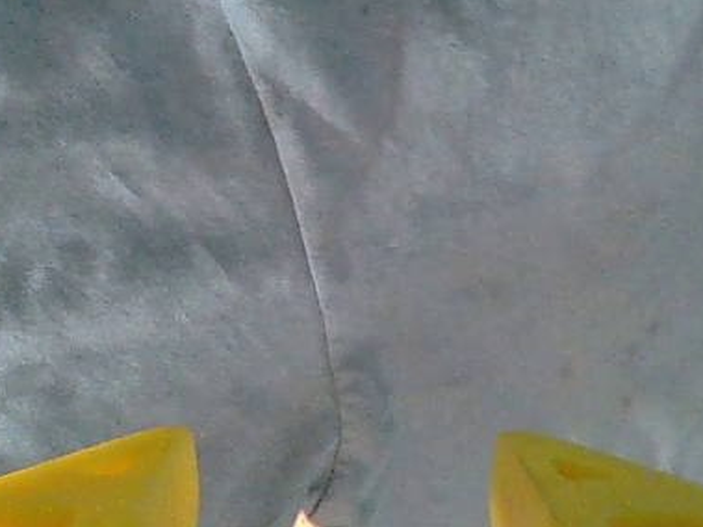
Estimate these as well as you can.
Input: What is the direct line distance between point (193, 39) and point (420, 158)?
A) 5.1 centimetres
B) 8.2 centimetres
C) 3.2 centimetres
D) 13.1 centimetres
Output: B) 8.2 centimetres
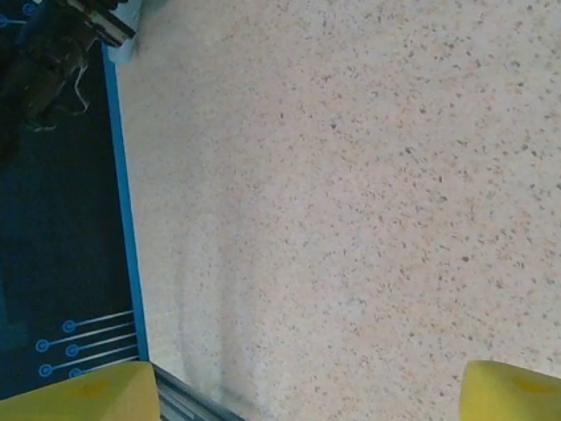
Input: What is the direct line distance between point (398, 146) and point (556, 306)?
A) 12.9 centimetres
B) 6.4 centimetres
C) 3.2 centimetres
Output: A) 12.9 centimetres
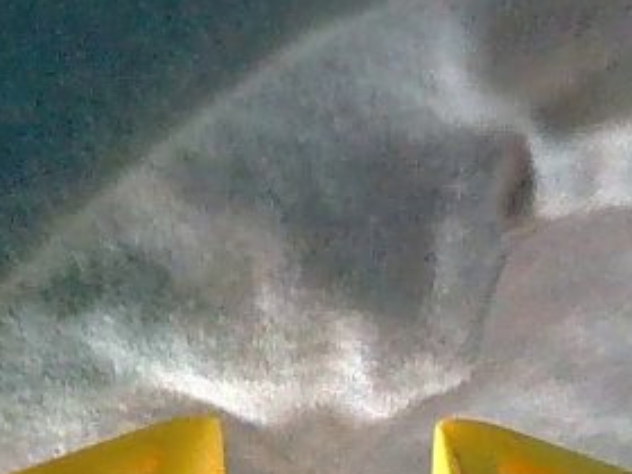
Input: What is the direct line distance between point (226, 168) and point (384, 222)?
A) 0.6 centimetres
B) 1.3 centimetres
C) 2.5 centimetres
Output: C) 2.5 centimetres
